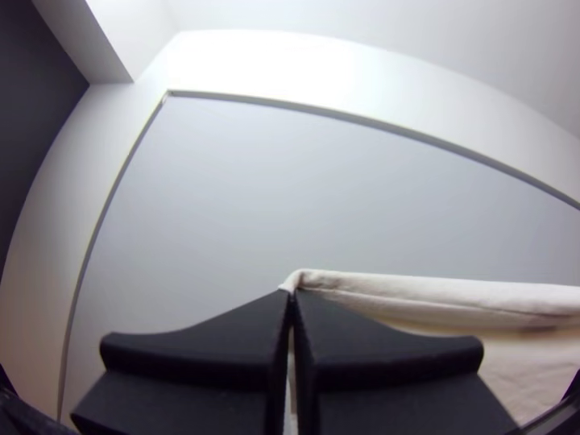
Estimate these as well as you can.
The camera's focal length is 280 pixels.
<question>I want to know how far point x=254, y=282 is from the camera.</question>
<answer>63.3 cm.</answer>
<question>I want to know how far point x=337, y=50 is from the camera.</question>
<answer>88.6 cm.</answer>
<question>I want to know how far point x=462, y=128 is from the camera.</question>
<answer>73.3 cm.</answer>
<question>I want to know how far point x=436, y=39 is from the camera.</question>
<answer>77.3 cm.</answer>
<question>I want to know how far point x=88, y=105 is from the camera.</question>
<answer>93.5 cm.</answer>
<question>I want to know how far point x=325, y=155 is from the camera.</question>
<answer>73.1 cm.</answer>
